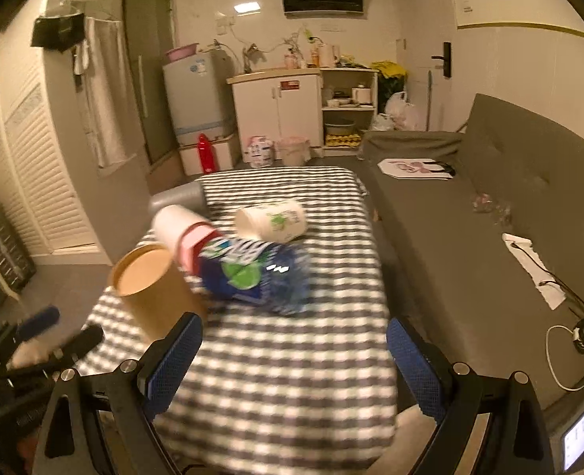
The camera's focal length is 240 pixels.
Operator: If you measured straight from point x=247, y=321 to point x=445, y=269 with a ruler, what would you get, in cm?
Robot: around 52.1 centimeters
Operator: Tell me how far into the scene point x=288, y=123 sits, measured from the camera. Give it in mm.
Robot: around 1866 millimeters
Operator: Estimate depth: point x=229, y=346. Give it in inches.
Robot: around 8.7 inches
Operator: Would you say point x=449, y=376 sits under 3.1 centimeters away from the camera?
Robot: no
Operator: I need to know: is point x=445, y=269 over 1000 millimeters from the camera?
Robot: no
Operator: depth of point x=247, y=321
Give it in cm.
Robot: around 24.4 centimeters
